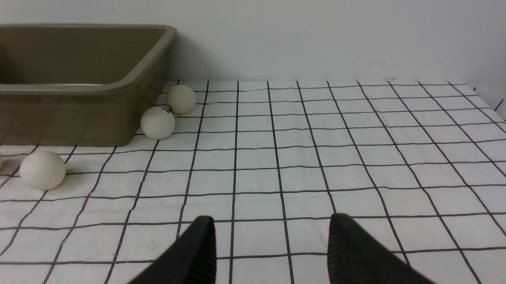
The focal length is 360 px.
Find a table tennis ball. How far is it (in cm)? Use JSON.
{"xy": [42, 170], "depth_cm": 35.6}
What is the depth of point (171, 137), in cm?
44.4
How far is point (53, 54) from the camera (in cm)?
56.3
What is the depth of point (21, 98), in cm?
38.0
